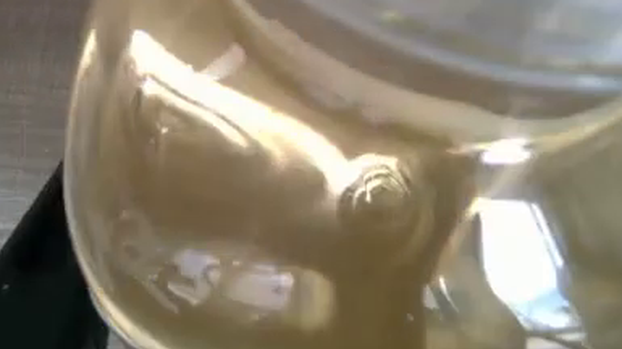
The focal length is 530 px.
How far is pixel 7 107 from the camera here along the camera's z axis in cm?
19.0

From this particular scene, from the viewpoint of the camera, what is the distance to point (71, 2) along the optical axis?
21.5 centimetres

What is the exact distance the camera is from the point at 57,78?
0.655ft

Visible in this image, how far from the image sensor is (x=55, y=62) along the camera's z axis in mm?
202

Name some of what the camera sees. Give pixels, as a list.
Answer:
- bottle [364,204]

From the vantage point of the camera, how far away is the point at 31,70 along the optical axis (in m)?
0.199
